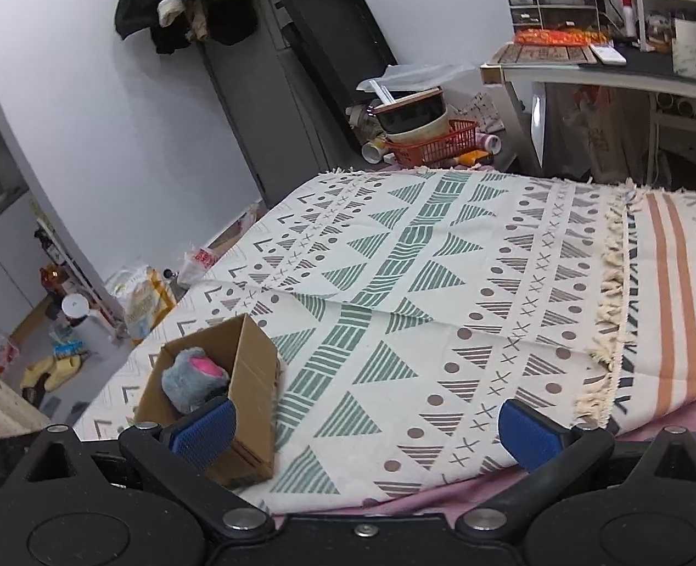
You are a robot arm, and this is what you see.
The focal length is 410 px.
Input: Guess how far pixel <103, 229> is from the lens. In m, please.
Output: roughly 1.43 m
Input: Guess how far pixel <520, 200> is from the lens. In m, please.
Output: roughly 0.66 m
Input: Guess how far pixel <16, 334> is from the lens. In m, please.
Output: roughly 2.02 m
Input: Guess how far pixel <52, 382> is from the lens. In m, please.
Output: roughly 1.51 m
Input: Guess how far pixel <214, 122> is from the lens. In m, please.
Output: roughly 1.76 m
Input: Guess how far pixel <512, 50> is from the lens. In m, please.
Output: roughly 0.72 m
